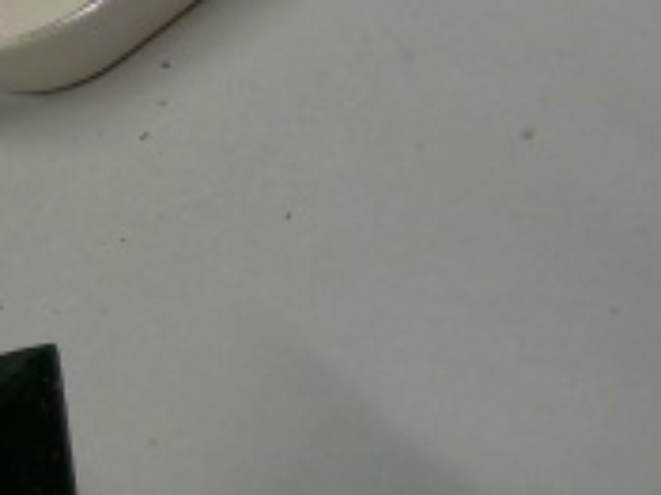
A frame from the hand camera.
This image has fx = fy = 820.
What's the depth to the spot at pixel <66, 126> (inches)?
7.1 inches

Which one is more in the foreground, the spot at pixel <345, 326> or the spot at pixel <175, 160>?
the spot at pixel <345, 326>

Let me know the depth of the spot at pixel <436, 489>. I need it in inches.
4.5 inches

Of the spot at pixel <564, 24> and the spot at pixel <462, 300>, which is a longer way from the camera?
the spot at pixel <564, 24>

Please report the distance between the lens and the spot at pixel <485, 387>. I need it in inches.
4.8 inches

Quick check: how far is the spot at pixel <345, 326> from the spot at pixel <175, 160> (inches)?
2.2 inches

